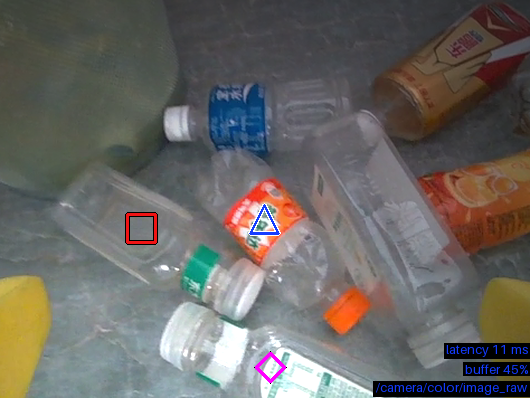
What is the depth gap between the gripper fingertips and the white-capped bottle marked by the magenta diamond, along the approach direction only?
10.2 cm
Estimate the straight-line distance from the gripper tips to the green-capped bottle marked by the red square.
24.2 cm
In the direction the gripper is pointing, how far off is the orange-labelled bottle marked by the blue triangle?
18.1 cm
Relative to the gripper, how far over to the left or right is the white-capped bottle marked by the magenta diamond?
right 0.4 cm
